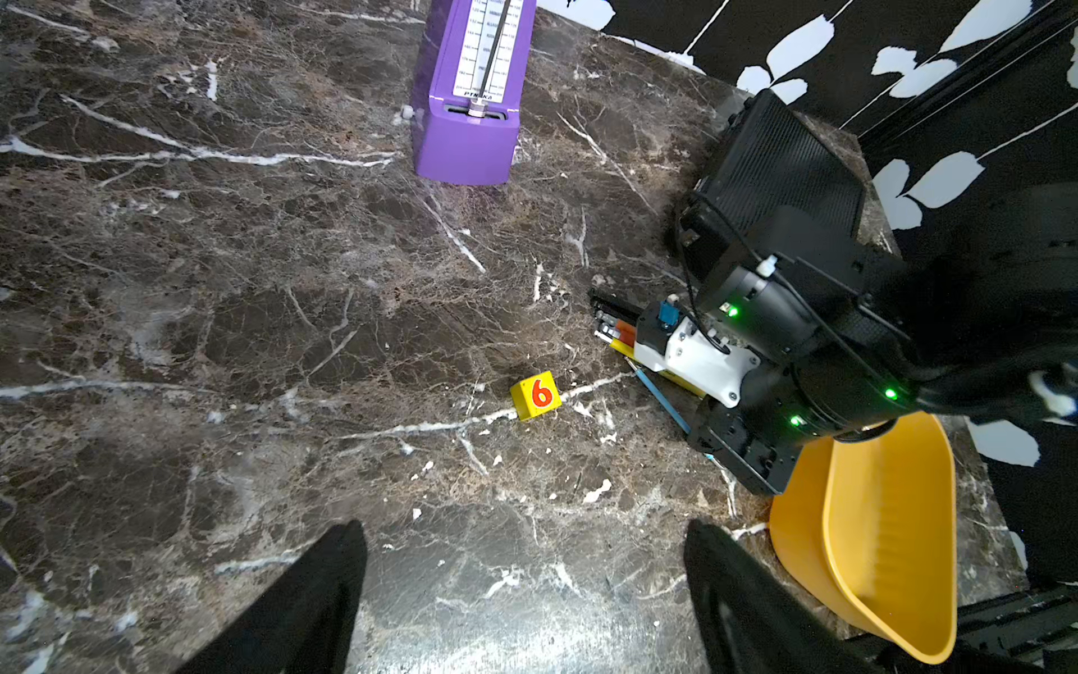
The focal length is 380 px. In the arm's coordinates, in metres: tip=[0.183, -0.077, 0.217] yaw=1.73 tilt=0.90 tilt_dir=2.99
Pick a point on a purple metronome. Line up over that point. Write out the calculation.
Purple metronome: pixel (477, 36)
Spot straight below the gripper: (431, 506)
Offset right in the picture ≈ -0.009 m, after correcting for the viewing angle (in raw pixels, the point is right of the landing spot)
Offset up in the picture ≈ 0.294 m
Picture right, in the arm's axes = (cos(yaw), sin(yaw)) = (cos(1.73), sin(1.73)) = (-0.159, 0.987)
Picture up, in the arm's axes = (-sin(yaw), cos(yaw)) = (-0.987, -0.159)
Move = offset right × picture right + offset up × picture up = -0.009 × (-0.159, 0.987) + 0.294 × (-0.987, -0.159) = (-0.289, -0.056) m
Goal = tip + move = (0.183, -0.077) + (-0.289, -0.056) = (-0.106, -0.133) m
Length of the move = √((-0.289)² + (-0.056)²) = 0.294 m
Lined up before the move (within 0.02 m)? 0.294 ≥ 0.02, so no
